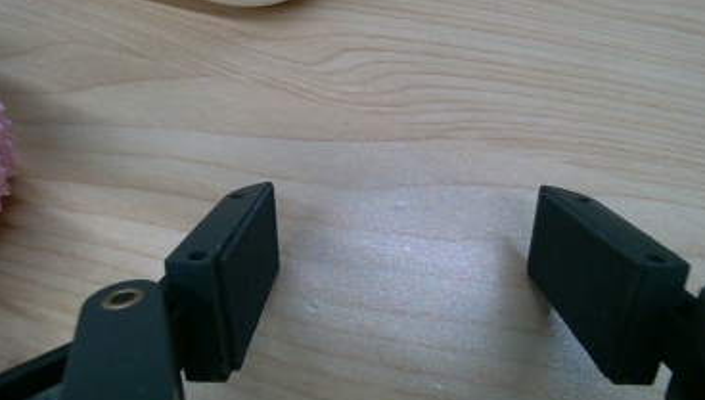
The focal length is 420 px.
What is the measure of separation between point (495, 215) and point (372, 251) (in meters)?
0.04

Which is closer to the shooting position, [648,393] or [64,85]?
[648,393]

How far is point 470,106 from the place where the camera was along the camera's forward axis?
0.13m

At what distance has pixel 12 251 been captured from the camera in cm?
11.0

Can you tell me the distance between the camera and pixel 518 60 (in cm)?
13.8

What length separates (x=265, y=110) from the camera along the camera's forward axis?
13.0 centimetres

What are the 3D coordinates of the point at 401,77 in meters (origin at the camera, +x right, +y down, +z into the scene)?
(0.016, -0.040, 0.135)

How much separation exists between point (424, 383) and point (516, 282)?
0.110 ft

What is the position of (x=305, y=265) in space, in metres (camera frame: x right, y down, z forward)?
(-0.012, 0.016, 0.106)

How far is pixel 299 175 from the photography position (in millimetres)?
118

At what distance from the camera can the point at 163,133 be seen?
127mm

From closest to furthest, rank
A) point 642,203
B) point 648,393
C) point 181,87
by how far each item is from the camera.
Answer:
point 648,393 < point 642,203 < point 181,87

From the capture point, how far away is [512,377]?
0.299 ft

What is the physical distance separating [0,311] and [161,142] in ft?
0.18

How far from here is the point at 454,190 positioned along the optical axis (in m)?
0.11

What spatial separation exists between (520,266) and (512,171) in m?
0.03

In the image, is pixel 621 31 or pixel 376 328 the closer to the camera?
pixel 376 328

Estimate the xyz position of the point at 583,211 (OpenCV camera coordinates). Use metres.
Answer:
(0.043, 0.002, 0.076)

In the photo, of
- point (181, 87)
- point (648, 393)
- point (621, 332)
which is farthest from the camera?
point (181, 87)

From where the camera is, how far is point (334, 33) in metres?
0.15

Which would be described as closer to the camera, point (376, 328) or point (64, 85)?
point (376, 328)

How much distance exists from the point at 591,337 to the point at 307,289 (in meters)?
0.06

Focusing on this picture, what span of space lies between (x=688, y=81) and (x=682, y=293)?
0.11 m
